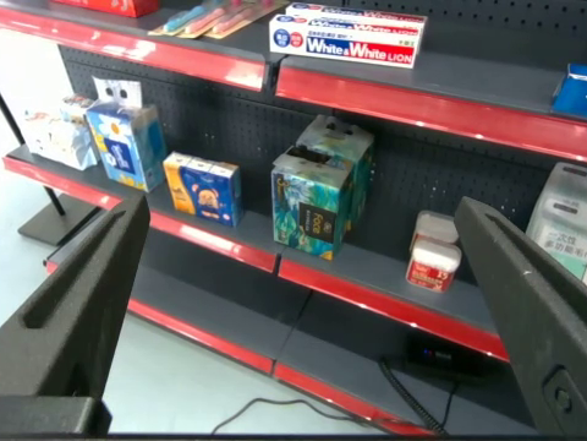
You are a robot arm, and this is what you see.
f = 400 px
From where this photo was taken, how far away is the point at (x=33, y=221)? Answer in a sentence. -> I'd estimate 57.0 inches.
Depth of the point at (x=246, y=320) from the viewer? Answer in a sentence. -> Its depth is about 42.6 inches.
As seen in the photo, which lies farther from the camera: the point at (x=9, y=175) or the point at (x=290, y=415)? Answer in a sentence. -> It would be the point at (x=9, y=175).
